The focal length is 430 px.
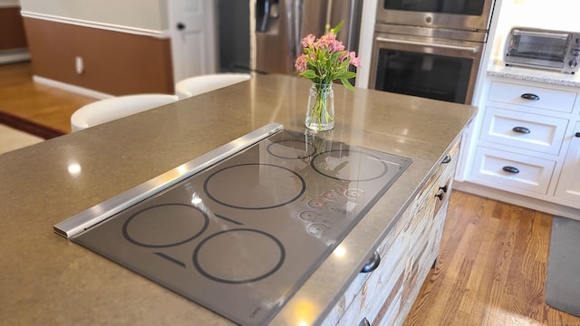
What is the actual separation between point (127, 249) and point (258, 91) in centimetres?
126

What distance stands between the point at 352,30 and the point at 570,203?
69.9 inches

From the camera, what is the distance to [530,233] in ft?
8.46

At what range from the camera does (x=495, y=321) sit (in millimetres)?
1896

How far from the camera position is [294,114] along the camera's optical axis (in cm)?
169

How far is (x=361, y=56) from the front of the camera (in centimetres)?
295

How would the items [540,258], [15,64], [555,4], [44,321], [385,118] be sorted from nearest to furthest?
1. [44,321]
2. [385,118]
3. [540,258]
4. [555,4]
5. [15,64]

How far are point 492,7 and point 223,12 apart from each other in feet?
8.66

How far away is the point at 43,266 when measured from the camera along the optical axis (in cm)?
78

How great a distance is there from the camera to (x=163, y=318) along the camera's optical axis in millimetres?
679

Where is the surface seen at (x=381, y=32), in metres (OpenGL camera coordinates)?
(0.61, 0.87, -2.86)

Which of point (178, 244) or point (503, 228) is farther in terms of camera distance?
point (503, 228)

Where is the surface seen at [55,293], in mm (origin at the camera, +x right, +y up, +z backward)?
(-392, -219, -717)

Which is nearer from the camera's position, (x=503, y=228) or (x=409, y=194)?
(x=409, y=194)

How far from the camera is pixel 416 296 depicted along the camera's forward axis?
1820 millimetres

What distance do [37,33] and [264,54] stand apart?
3.32 meters

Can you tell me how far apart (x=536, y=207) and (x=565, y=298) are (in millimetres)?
919

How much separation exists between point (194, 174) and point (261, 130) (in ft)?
1.27

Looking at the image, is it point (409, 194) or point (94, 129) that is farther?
point (94, 129)

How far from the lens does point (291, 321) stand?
671mm

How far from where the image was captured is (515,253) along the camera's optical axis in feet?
7.79

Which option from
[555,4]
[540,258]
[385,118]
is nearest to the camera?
[385,118]

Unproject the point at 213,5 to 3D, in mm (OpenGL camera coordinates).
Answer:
(-760, 1561, -4258)
